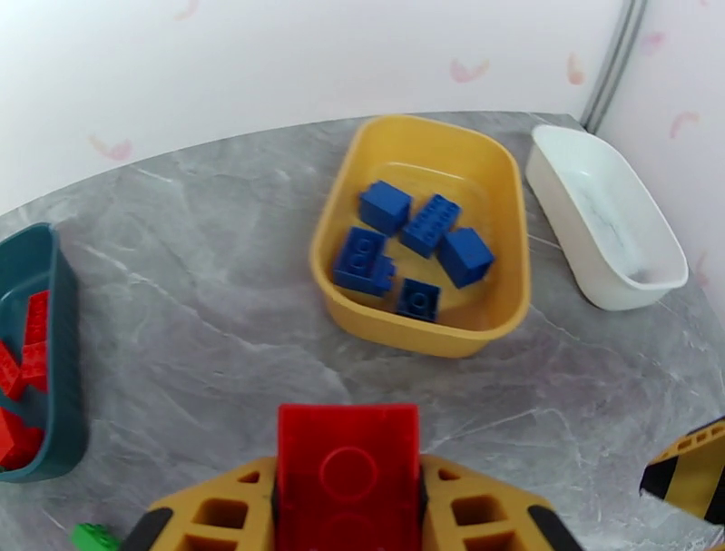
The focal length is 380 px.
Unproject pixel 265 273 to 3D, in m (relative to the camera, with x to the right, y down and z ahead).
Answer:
(-0.086, -0.002, 0.331)

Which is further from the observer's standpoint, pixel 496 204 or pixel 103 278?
pixel 496 204

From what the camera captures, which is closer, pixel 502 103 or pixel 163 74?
pixel 163 74

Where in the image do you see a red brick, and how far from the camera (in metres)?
[348, 449], 0.075 metres

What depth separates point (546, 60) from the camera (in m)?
0.470

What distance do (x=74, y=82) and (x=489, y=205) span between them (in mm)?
499

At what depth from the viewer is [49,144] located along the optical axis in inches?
13.05

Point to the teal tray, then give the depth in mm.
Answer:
(67,381), 218 mm

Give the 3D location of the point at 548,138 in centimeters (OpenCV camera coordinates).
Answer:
(23.5, -17.3, 41.3)

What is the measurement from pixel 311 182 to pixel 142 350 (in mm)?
243

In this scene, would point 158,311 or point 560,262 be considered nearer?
point 158,311

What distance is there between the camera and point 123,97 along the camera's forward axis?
34.0 centimetres

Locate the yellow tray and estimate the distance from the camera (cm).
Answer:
(426, 340), 26.3 cm

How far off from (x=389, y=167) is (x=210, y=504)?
393 mm

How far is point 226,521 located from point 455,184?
40.0cm

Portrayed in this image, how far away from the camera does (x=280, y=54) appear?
37.8cm

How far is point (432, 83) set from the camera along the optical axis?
18.49 inches

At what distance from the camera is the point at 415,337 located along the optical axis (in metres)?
0.261

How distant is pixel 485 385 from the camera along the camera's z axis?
0.943ft

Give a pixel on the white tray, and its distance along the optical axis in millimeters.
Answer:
[567, 245], 357 millimeters

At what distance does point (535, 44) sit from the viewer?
1.453ft
